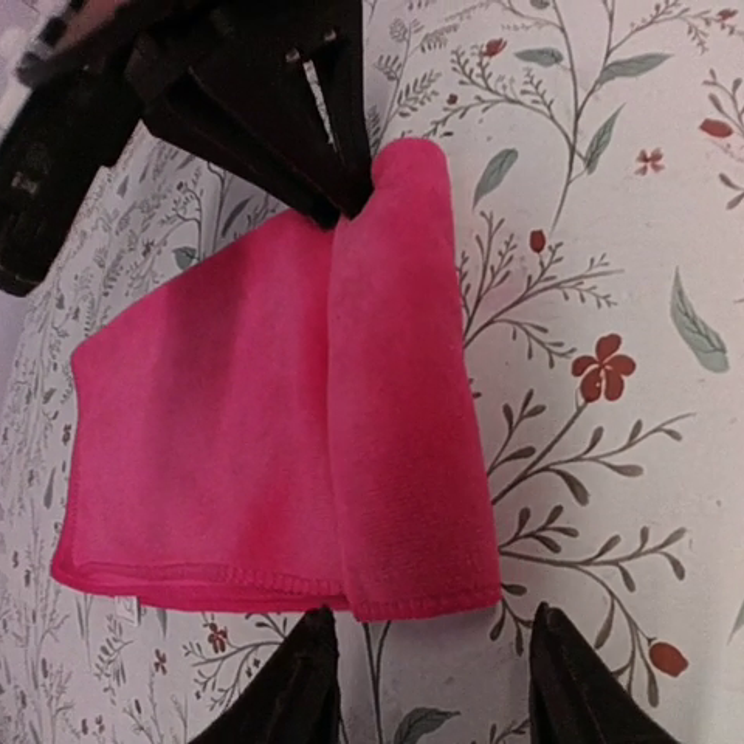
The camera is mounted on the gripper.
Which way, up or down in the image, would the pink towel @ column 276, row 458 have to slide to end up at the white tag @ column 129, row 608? down
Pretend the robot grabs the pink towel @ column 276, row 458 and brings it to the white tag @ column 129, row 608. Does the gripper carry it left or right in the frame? left
